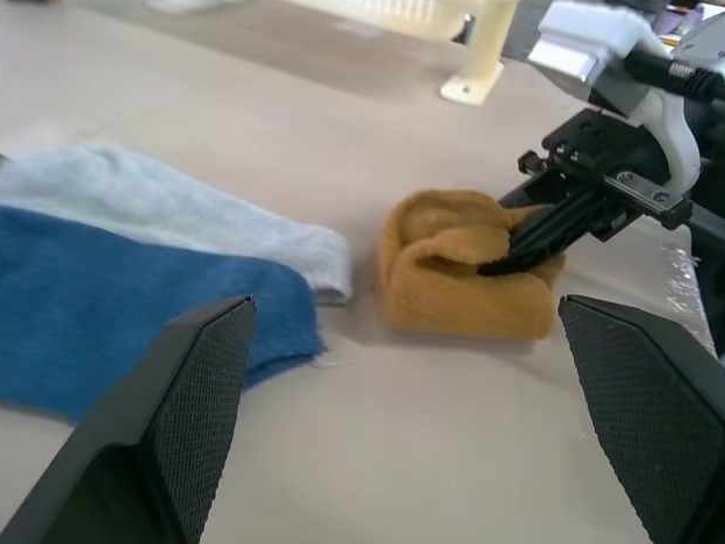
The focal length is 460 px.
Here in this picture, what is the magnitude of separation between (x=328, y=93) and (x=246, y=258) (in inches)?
9.91

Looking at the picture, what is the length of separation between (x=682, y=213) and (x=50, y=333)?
0.249 metres

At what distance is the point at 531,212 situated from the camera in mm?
229

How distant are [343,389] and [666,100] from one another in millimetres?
181

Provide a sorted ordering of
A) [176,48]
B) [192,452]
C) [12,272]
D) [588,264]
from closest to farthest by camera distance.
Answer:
1. [192,452]
2. [12,272]
3. [588,264]
4. [176,48]

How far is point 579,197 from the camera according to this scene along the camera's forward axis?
0.707ft

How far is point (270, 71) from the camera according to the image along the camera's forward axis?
42.2 centimetres

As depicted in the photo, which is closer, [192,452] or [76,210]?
[192,452]

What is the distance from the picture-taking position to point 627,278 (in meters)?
0.252

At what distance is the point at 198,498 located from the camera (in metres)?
0.070

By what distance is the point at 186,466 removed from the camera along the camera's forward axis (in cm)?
6.7

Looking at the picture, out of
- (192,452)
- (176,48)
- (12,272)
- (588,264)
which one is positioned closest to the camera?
(192,452)

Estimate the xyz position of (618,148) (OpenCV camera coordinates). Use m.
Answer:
(0.116, -0.056, 0.205)

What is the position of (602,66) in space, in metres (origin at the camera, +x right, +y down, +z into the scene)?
(0.097, -0.083, 0.183)

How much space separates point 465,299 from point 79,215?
7.04 inches

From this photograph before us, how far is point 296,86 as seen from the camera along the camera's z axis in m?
0.404

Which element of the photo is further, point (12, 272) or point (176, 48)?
point (176, 48)

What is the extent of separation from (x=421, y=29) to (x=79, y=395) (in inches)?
15.45

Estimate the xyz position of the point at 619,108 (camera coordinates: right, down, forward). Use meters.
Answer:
(0.115, -0.073, 0.203)

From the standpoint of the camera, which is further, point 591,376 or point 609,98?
point 609,98

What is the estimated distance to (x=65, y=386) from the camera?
15.8cm

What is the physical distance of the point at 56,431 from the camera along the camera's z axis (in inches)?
5.89

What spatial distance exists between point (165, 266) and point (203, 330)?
130 mm
